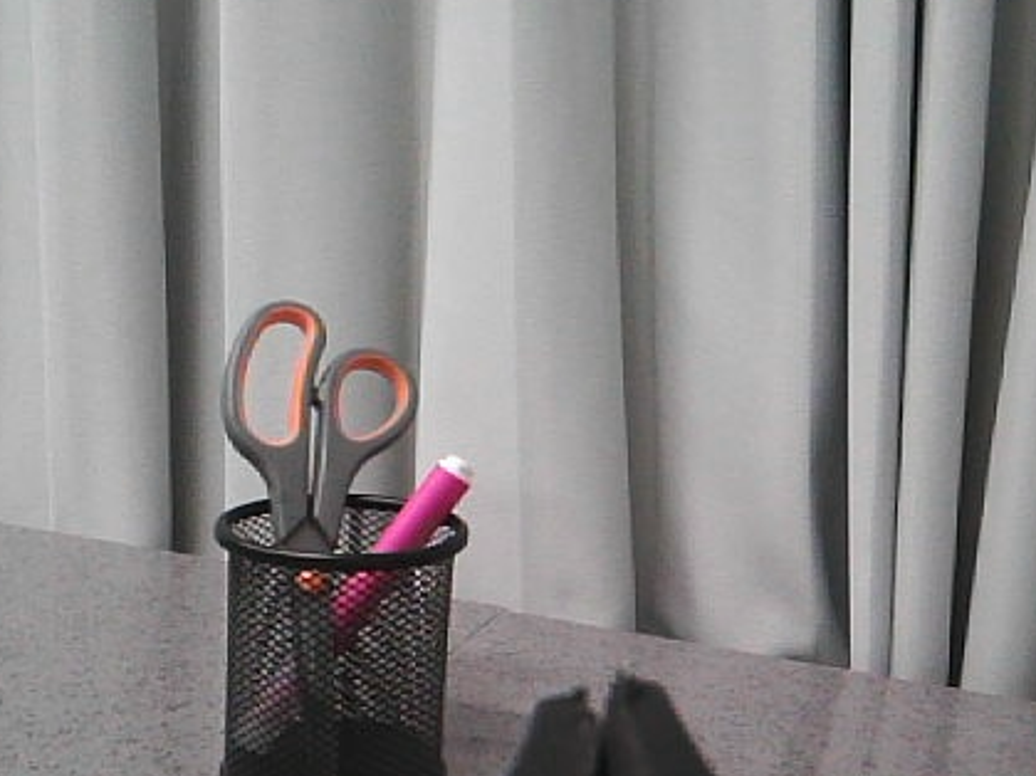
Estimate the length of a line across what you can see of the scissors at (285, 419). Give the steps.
Actual span ≈ 6.1 cm
Edge pixels: (225, 382), (359, 466)
Span in the image = √((359 − 225)² + (466 − 382)²) = 158 px
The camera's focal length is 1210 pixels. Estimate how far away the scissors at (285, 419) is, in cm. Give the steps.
Depth = focal length × actual span ÷ span in the image = 1210 × 6.1 ÷ 158 = 46.7 cm
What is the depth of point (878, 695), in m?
0.59
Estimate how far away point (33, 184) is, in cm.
74.8
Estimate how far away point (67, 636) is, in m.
0.57
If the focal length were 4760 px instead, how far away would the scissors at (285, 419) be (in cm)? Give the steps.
Depth = focal length × actual span ÷ span in the image = 4760 × 6.1 ÷ 158 = 183.8 cm
